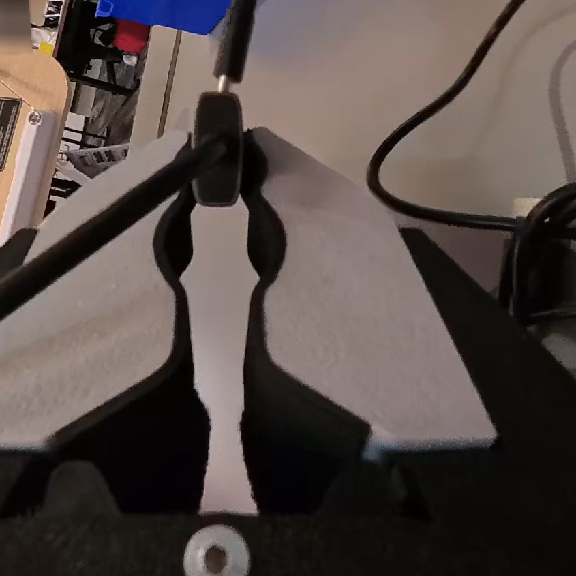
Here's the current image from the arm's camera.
Query: Give the depth of the plug at column 234, row 39 relative to the camera. Use centimeters.
Result: 11.1 cm
Query: How much is the distance from the spot at column 177, row 145 to the hub at column 215, row 163? Use centimeters.
Result: 1.8 cm
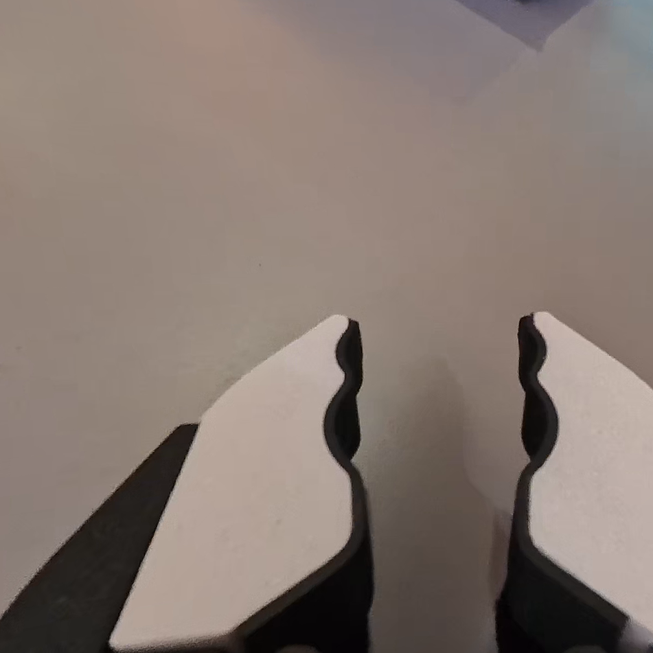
Query: Give the depth of the grey table at column 75, row 132 relative to the camera. Use centimeters.
Result: 26.2 cm
Query: How much is the distance from the spot at column 509, row 31 to the grey table at column 75, row 132? Use centimeters.
Result: 24.1 cm
